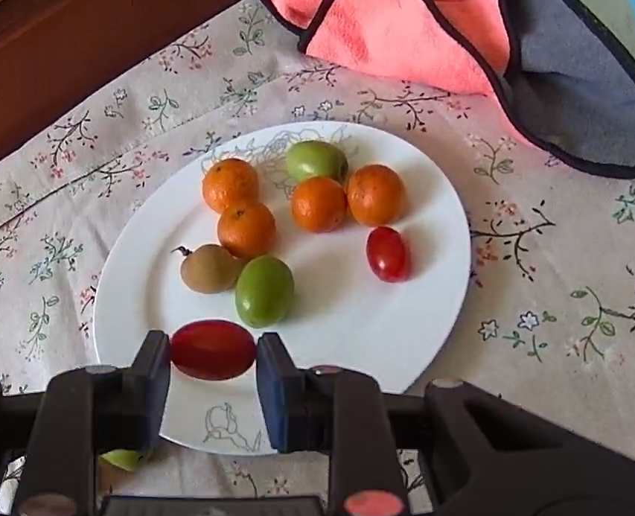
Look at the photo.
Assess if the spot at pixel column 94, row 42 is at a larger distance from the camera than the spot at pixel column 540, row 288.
Yep
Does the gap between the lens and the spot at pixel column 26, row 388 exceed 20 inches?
Nope
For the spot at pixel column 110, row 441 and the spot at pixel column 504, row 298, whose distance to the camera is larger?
The spot at pixel column 504, row 298 is more distant.
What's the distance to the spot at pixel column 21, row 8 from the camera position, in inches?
It's roughly 13.2 inches from the lens.
